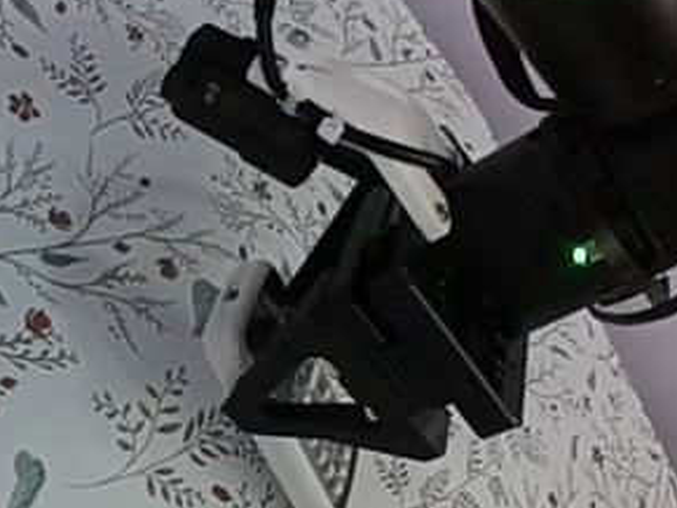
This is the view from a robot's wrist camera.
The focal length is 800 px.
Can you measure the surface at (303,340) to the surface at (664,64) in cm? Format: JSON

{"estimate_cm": 13.1}

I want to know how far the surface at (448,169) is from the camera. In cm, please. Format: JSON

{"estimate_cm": 24.8}

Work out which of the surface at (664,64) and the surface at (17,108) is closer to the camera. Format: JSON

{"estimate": "surface at (664,64)"}

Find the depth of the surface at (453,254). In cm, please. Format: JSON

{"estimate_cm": 23.8}

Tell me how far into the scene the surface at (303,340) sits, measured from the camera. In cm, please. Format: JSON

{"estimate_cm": 24.1}

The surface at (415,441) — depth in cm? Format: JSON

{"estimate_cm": 24.9}

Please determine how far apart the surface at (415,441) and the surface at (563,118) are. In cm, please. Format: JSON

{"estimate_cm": 10.9}

